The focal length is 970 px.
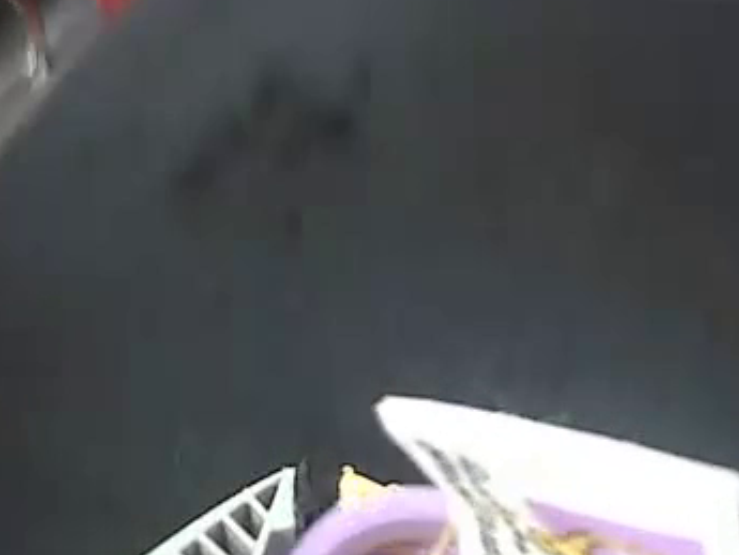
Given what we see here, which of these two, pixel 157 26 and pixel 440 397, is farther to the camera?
pixel 157 26

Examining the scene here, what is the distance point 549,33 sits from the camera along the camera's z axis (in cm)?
46.1

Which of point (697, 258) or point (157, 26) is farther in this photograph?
point (157, 26)

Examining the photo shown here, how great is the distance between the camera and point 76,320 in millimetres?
426

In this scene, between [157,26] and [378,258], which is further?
[157,26]

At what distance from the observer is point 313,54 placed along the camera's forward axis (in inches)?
19.73

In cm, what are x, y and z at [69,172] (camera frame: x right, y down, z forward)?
(-14.9, -5.2, 49.4)

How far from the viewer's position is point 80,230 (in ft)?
1.523

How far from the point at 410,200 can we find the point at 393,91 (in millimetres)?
73

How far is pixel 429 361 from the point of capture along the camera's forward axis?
0.362 metres

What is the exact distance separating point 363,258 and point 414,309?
0.038 m

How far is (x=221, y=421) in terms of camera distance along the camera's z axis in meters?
0.371

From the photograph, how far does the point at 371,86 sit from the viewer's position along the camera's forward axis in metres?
0.472

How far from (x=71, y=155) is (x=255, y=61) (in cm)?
10.5

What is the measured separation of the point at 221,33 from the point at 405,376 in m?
0.259

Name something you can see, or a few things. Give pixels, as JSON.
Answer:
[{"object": "white tag", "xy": [590, 547]}]

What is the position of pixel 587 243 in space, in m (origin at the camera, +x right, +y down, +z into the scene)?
(0.086, -0.013, 0.377)

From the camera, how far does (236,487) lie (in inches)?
13.77
